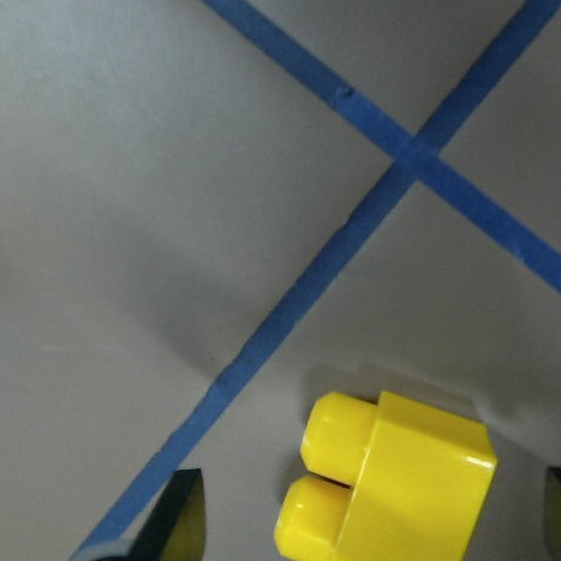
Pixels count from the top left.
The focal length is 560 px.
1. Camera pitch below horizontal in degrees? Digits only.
77
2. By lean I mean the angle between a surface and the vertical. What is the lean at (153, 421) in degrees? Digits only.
90
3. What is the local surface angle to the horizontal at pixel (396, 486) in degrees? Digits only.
5
